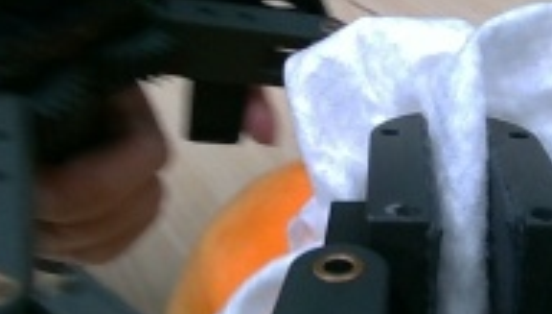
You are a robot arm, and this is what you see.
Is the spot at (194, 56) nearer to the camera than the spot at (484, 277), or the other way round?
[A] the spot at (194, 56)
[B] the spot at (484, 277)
B
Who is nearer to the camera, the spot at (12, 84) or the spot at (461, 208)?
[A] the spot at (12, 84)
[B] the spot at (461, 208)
B
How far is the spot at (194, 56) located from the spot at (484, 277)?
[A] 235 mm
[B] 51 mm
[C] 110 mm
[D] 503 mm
C
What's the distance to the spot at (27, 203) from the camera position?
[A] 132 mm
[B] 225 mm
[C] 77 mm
A
